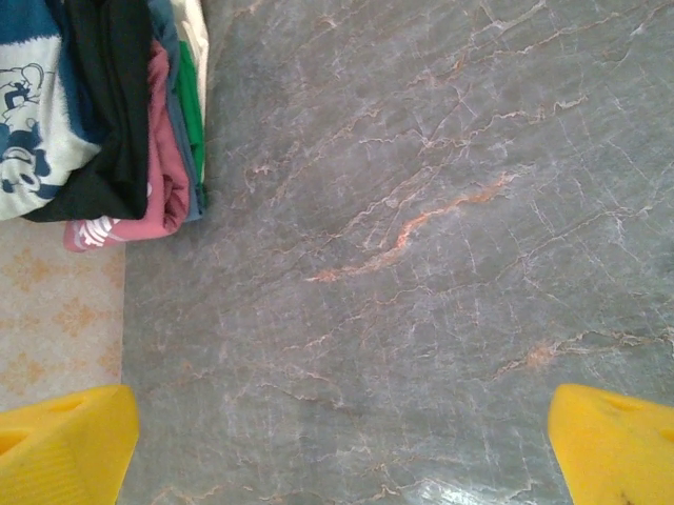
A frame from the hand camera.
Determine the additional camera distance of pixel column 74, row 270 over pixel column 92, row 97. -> 23.7 cm
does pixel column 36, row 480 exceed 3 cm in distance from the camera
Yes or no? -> yes
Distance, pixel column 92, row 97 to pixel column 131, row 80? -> 3.7 cm
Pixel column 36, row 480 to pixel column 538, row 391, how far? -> 23.4 cm
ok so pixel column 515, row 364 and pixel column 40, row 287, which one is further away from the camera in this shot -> pixel column 40, row 287
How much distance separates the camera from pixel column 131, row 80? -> 36.2 cm
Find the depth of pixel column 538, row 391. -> 23.1 cm
